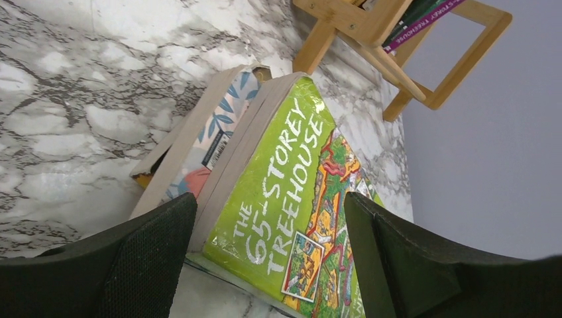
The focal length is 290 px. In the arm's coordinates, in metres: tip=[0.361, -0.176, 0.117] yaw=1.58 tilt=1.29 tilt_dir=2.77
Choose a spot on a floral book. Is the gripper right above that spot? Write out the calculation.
Floral book: at (172, 171)
Where the gripper would land: (249, 200)
Offset right in the picture ≈ -0.029 m
Offset up in the picture ≈ 0.014 m
Picture right, in the arm's axes = (cos(yaw), sin(yaw)) = (cos(1.58), sin(1.58)) = (-0.009, 1.000)
Picture up, in the arm's axes = (-sin(yaw), cos(yaw)) = (-1.000, -0.009)
Move = offset right * picture right + offset up * picture up = -0.029 * (-0.009, 1.000) + 0.014 * (-1.000, -0.009) = (-0.014, -0.029) m
New position = tip + move = (0.361, -0.176) + (-0.014, -0.029) = (0.347, -0.205) m
Length of the move = sqrt((-0.014)^2 + (-0.029)^2) = 0.032 m
Lined up (within 0.02 m)? 0.032 >= 0.02, so no
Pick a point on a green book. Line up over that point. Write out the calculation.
Green book: at (270, 242)
Where the gripper would land: (249, 200)
Offset right in the picture ≈ 0.018 m
Offset up in the picture ≈ -0.023 m
Picture right, in the arm's axes = (cos(yaw), sin(yaw)) = (cos(1.58), sin(1.58)) = (-0.009, 1.000)
Picture up, in the arm's axes = (-sin(yaw), cos(yaw)) = (-1.000, -0.009)
Move = offset right * picture right + offset up * picture up = 0.018 * (-0.009, 1.000) + (-0.023) * (-1.000, -0.009) = (0.023, 0.018) m
New position = tip + move = (0.361, -0.176) + (0.023, 0.018) = (0.384, -0.158) m
Length of the move = sqrt(0.023^2 + 0.018^2) = 0.029 m
Lined up before moving (within 0.02 m)? 0.029 >= 0.02, so no
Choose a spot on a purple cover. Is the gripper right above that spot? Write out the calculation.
Purple cover: at (438, 14)
Where the gripper would land: (249, 200)
Offset right in the picture ≈ 0.280 m
Offset up in the picture ≈ 0.266 m
Picture right, in the arm's axes = (cos(yaw), sin(yaw)) = (cos(1.58), sin(1.58)) = (-0.009, 1.000)
Picture up, in the arm's axes = (-sin(yaw), cos(yaw)) = (-1.000, -0.009)
Move = offset right * picture right + offset up * picture up = 0.280 * (-0.009, 1.000) + 0.266 * (-1.000, -0.009) = (-0.269, 0.278) m
New position = tip + move = (0.361, -0.176) + (-0.269, 0.278) = (0.092, 0.102) m
Length of the move = sqrt((-0.269)^2 + 0.278^2) = 0.387 m
Lined up (within 0.02 m)? 0.387 >= 0.02, so no
